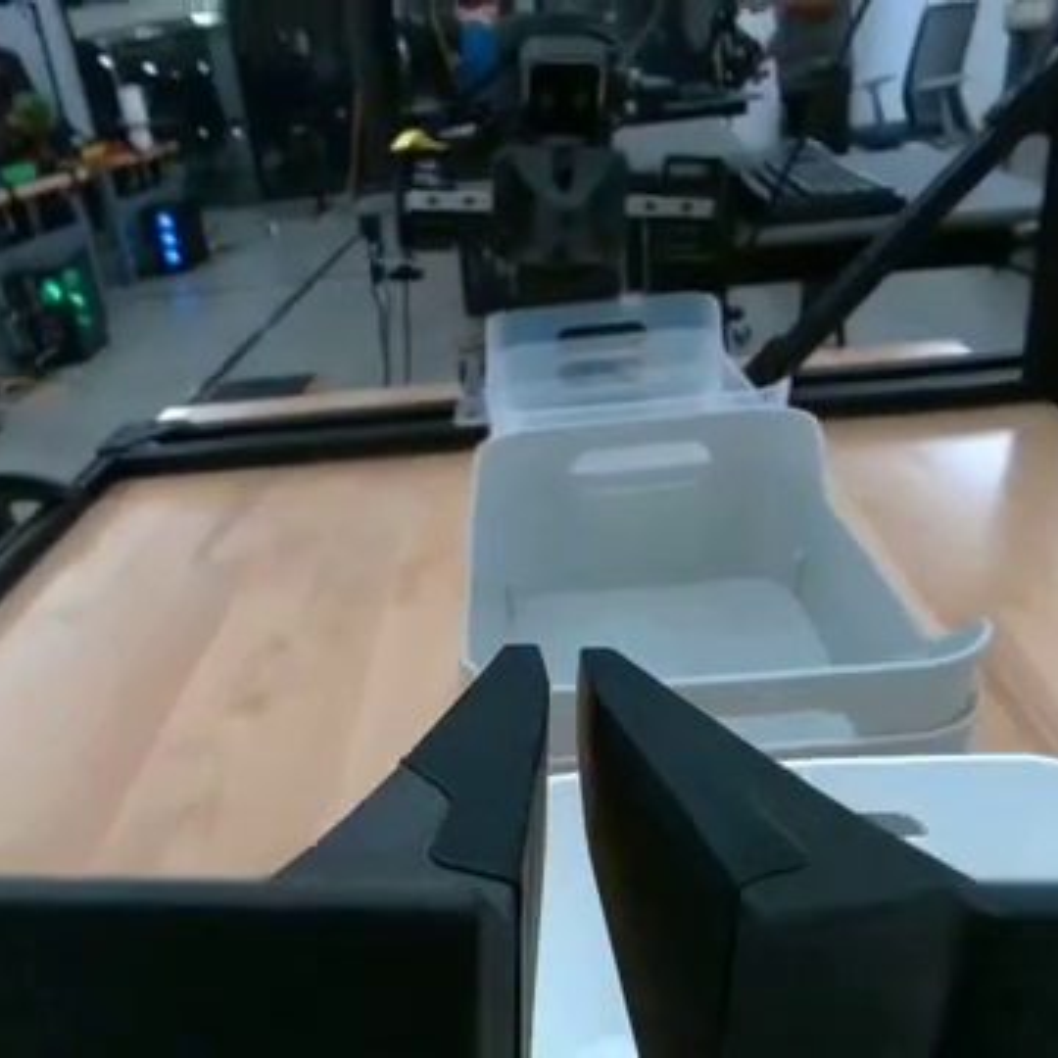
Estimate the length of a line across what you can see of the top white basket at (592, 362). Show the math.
Physical size ~ 14.6 cm
Edges: (485, 374), (727, 346)
Size in the image = sqrt((727 - 485)**2 + (374 - 346)**2) = 244 px
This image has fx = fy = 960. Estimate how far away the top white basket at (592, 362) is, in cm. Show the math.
Depth = focal length * physical size / size in the image = 960 * 14.6 / 244 = 57.4 cm
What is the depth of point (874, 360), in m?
0.820
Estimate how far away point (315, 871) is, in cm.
6.0
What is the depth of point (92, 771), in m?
0.433
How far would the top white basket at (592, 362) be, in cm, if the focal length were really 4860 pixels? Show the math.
Depth = focal length * physical size / size in the image = 4860 * 14.6 / 244 = 290.8 cm
